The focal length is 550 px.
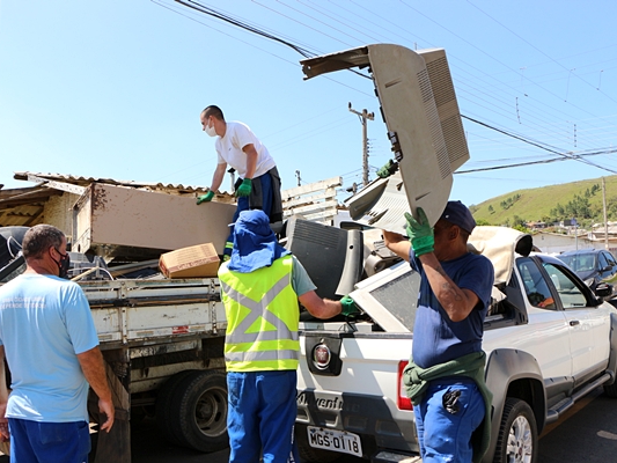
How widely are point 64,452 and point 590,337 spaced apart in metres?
4.47

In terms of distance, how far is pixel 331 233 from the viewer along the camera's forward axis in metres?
4.46

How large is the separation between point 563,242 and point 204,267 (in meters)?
39.8

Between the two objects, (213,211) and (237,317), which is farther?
(213,211)

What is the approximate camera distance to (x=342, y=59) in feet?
8.96

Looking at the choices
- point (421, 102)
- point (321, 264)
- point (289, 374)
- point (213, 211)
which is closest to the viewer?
point (421, 102)

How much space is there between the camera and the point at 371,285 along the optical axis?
370cm

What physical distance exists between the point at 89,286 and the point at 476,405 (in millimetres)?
2841

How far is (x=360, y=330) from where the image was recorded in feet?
11.5

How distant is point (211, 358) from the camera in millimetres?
5228

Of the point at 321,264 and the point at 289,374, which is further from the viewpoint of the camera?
the point at 321,264

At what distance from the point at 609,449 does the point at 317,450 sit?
2.49m

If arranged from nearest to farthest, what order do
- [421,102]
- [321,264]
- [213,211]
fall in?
1. [421,102]
2. [321,264]
3. [213,211]

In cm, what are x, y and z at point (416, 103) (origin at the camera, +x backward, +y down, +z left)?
(-258, -60, -51)

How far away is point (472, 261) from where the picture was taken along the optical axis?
9.23 feet

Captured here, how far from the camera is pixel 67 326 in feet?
9.49

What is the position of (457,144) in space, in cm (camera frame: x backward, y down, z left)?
(-285, -46, -78)

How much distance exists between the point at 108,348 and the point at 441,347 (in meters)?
2.60

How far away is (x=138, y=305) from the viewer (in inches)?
171

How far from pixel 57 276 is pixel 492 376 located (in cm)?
263

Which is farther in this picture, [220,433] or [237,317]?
[220,433]

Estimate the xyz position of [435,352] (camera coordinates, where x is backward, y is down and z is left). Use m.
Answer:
(-2.76, 0.61, -0.64)

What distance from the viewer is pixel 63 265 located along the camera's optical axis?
10.7 ft
